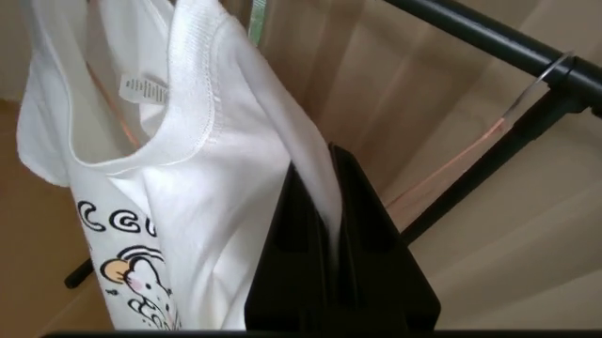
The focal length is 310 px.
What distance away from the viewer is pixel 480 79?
1.466ft

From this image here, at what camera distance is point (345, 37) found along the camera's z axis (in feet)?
1.647

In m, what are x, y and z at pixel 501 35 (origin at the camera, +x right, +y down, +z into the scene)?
(0.167, -0.109, 0.247)

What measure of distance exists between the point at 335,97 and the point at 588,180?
42.5cm

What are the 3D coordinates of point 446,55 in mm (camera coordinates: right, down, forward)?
(221, -168, 453)

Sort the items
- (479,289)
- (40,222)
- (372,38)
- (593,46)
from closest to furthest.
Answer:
(593,46), (372,38), (479,289), (40,222)

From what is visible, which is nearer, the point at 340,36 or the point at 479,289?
the point at 340,36

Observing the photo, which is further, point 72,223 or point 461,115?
point 72,223

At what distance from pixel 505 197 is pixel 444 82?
0.247 metres

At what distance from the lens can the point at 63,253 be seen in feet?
3.511

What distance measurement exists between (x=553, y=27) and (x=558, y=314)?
60.2 cm

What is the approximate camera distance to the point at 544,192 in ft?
1.647

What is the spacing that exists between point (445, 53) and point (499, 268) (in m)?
0.478

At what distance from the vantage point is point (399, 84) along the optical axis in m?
0.512

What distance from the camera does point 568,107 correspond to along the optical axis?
23.9 centimetres

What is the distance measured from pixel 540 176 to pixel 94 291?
1.284 metres

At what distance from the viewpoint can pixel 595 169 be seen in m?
0.444

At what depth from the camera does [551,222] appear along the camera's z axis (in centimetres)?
52.7

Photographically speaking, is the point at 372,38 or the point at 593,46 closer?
the point at 593,46

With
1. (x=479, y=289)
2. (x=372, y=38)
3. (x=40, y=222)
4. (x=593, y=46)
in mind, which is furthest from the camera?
(x=40, y=222)

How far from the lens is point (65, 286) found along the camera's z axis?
1.004m

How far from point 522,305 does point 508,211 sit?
0.277m

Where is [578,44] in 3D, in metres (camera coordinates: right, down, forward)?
(0.339, -0.149, 0.363)
